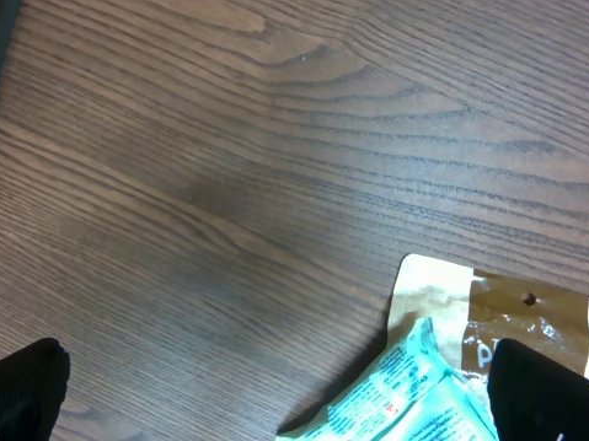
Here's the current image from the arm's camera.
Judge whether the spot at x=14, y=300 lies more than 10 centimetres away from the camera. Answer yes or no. yes
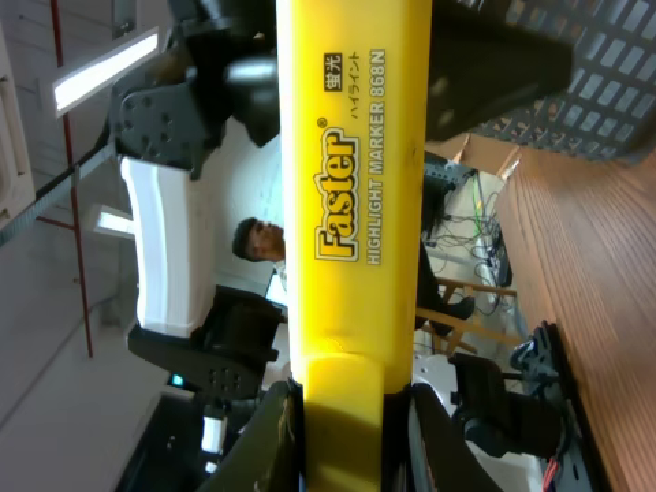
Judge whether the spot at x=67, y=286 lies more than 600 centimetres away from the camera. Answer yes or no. no
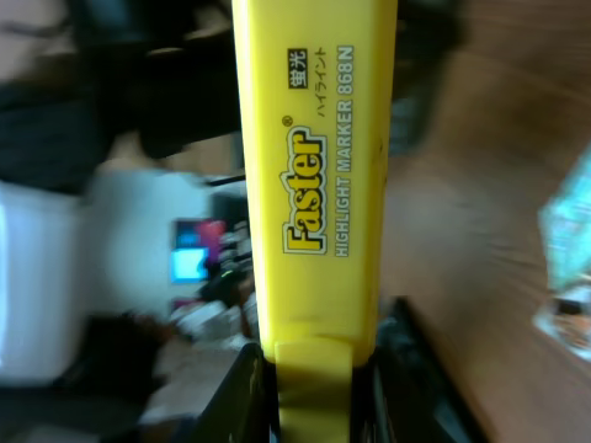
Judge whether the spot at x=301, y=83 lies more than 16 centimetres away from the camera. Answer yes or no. no
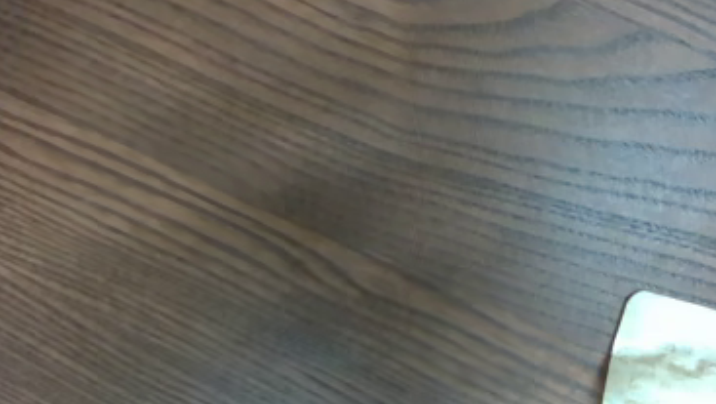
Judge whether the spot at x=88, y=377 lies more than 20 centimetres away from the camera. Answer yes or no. yes
